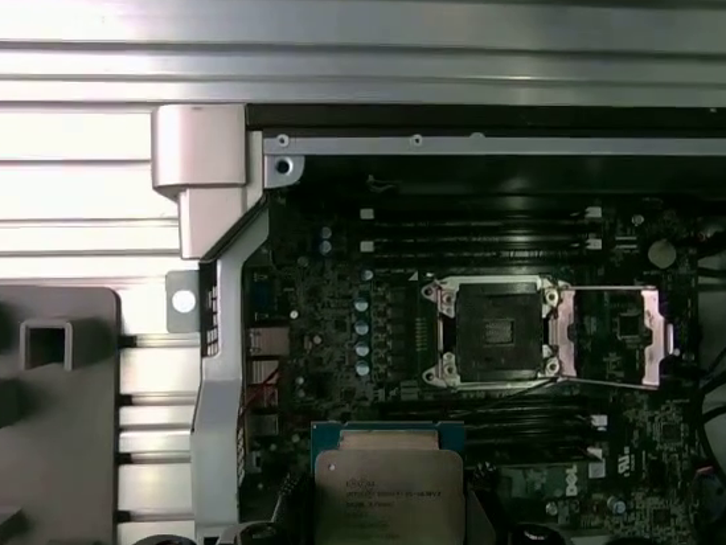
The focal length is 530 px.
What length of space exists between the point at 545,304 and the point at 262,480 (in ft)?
0.704

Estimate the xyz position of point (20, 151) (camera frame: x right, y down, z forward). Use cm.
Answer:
(-23.0, -8.1, 34.8)

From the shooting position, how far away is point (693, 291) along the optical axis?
364 mm

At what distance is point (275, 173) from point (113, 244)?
209 mm

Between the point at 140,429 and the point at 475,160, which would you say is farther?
the point at 140,429

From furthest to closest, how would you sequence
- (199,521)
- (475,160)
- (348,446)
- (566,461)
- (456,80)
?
(456,80)
(566,461)
(475,160)
(199,521)
(348,446)

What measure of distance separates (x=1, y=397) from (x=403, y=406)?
0.845ft

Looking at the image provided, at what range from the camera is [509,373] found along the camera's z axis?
34.9 centimetres

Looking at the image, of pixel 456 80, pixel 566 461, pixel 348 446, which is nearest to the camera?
pixel 348 446

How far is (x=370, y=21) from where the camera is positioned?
367 millimetres

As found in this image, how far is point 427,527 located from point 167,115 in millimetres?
163

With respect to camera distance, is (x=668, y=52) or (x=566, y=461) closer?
(x=566, y=461)

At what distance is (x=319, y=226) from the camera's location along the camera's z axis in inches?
13.50

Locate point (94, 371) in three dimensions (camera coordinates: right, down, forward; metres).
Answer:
(-0.179, 0.066, 0.343)

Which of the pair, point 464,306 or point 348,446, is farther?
point 464,306

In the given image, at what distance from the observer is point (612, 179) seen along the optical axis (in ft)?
0.936

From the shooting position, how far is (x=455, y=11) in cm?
37.3

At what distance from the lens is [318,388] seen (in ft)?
1.113

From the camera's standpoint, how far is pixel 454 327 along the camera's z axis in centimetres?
34.6

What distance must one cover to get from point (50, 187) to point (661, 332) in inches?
15.62

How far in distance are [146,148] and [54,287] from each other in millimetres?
111

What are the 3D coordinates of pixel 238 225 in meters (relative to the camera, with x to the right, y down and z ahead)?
(-0.047, -0.018, 0.199)

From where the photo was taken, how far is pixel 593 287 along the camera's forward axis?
0.325m
